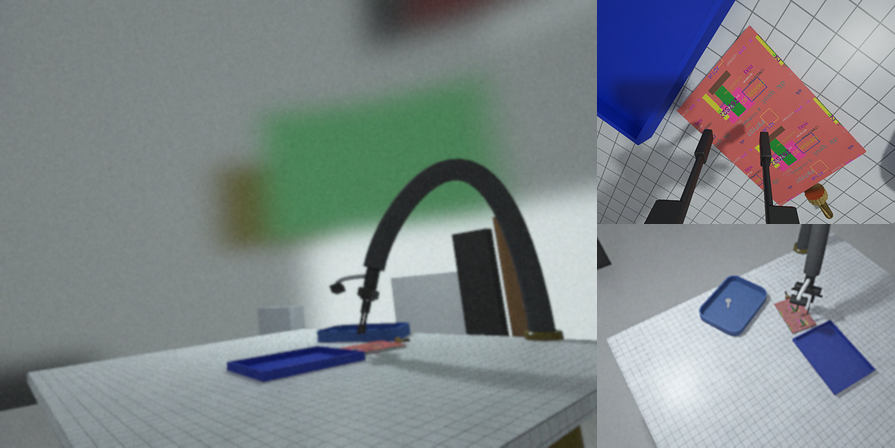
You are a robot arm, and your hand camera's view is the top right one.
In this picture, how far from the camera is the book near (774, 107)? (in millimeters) About 154 mm from the camera.
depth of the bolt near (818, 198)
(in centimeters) Estimated at 16.1 cm.
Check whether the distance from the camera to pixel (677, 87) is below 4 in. No.
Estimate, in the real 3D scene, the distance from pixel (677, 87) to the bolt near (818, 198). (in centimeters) Approximately 19.5 cm.
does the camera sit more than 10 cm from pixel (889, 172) Yes.
